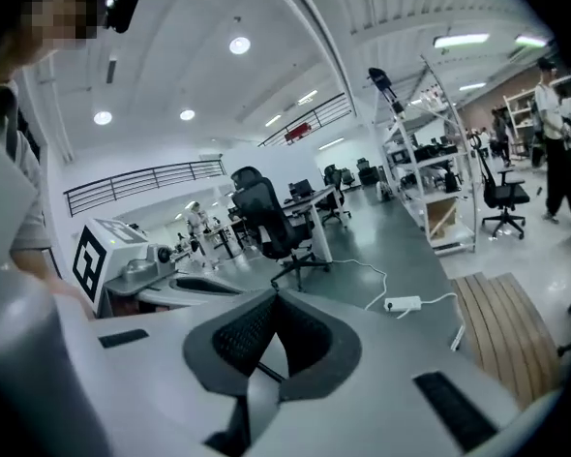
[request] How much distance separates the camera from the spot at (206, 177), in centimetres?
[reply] 563.9 cm
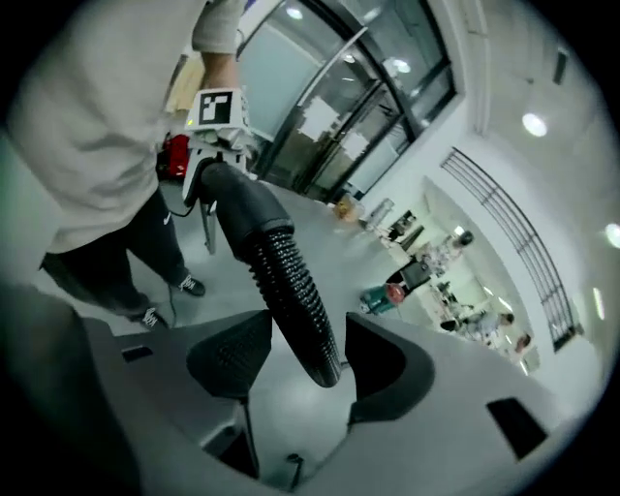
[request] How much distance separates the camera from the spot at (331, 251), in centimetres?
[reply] 214.6 cm
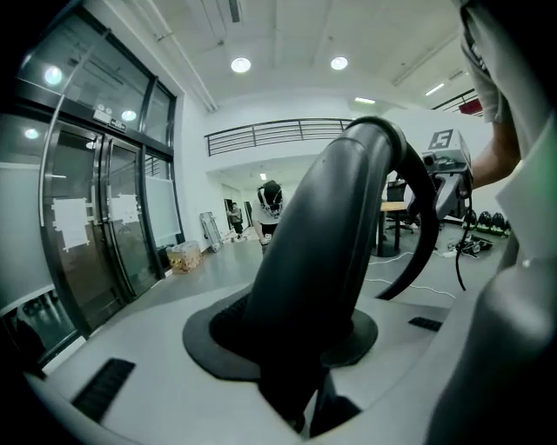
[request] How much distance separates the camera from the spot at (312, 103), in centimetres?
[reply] 379.0 cm
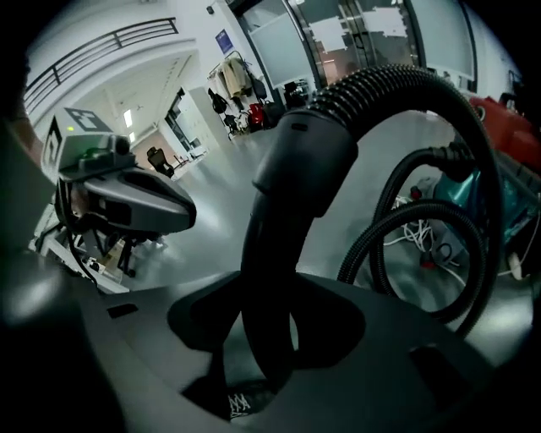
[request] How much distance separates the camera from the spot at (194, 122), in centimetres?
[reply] 286.7 cm
